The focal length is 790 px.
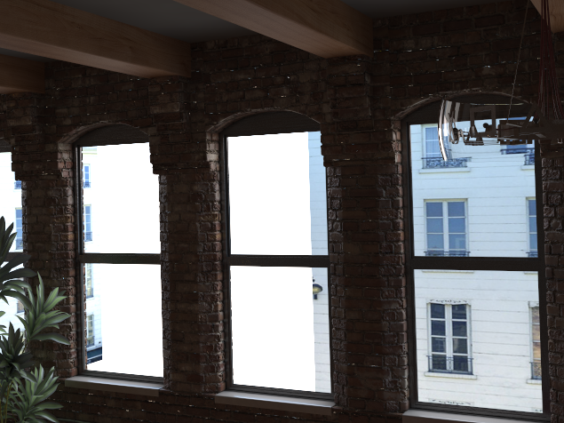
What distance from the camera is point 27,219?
681cm

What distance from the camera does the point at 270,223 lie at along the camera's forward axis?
603 cm

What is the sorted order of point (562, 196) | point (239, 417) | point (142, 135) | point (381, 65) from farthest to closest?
1. point (142, 135)
2. point (239, 417)
3. point (381, 65)
4. point (562, 196)

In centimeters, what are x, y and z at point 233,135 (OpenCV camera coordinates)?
(-38, -60, 613)

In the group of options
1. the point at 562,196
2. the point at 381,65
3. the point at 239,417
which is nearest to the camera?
the point at 562,196

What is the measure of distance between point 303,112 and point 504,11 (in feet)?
4.96

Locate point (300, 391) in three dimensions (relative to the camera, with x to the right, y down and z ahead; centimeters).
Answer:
(14, 134, 593)

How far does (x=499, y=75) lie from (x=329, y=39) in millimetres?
1165

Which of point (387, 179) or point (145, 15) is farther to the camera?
point (387, 179)

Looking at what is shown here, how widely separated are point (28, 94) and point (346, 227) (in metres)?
2.95

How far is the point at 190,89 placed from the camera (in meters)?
6.02

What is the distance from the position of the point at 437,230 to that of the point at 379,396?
1210 millimetres

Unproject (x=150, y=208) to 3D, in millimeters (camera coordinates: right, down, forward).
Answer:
(-1090, -26, 6491)

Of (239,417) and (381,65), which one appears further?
(239,417)

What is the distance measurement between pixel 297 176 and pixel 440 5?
1632mm

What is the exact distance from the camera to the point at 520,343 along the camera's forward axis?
17.2 ft

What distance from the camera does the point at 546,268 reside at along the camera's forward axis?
16.6 feet

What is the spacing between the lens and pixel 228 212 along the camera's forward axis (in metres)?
6.17

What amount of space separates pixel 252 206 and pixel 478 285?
5.87 ft

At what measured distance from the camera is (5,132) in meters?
6.85

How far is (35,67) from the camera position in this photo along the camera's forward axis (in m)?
6.54

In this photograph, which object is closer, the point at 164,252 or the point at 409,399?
the point at 409,399

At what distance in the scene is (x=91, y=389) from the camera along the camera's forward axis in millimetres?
6559
